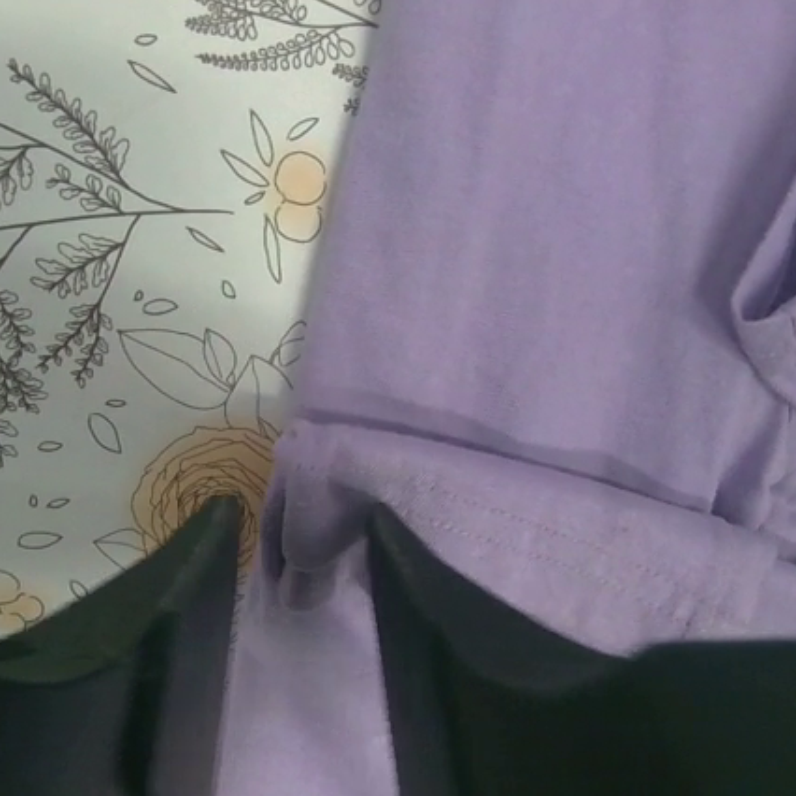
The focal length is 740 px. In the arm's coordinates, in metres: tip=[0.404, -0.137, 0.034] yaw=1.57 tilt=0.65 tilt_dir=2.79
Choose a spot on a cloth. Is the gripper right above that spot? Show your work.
Cloth: at (615, 283)
Where the gripper would land: (296, 515)
Gap right in the image ≈ 0.074 m
Gap up in the image ≈ 0.045 m
Image right, in the arm's axes = (cos(yaw), sin(yaw)) = (cos(1.57), sin(1.57)) = (0.001, 1.000)
Image up, in the arm's axes = (-sin(yaw), cos(yaw)) = (-1.000, 0.001)
Move = gap right × image right + gap up × image up = 0.074 × (0.001, 1.000) + 0.045 × (-1.000, 0.001) = (-0.045, 0.074) m
New position = tip + move = (0.404, -0.137) + (-0.045, 0.074) = (0.359, -0.063) m
Distance to move = √((-0.045)² + 0.074²) = 0.087 m
Lined up (within 0.02 m)? 0.087 ≥ 0.02, so no
